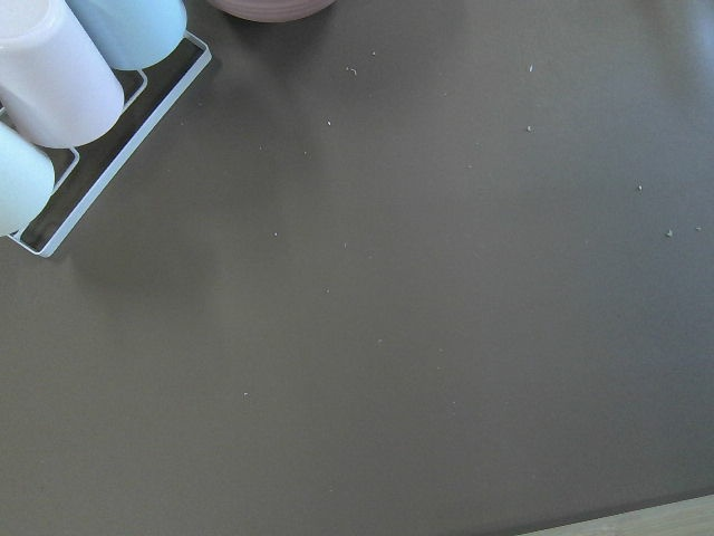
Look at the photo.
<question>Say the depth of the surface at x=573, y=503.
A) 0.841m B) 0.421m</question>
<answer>B</answer>
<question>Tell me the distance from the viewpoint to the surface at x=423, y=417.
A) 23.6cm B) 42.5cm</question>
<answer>B</answer>
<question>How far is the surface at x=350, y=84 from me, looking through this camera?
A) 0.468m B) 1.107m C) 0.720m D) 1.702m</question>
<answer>A</answer>
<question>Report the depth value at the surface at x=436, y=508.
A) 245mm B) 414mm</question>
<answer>B</answer>
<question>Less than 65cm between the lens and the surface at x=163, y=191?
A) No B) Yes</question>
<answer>B</answer>
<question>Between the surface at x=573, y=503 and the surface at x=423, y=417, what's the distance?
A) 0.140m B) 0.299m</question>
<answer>A</answer>
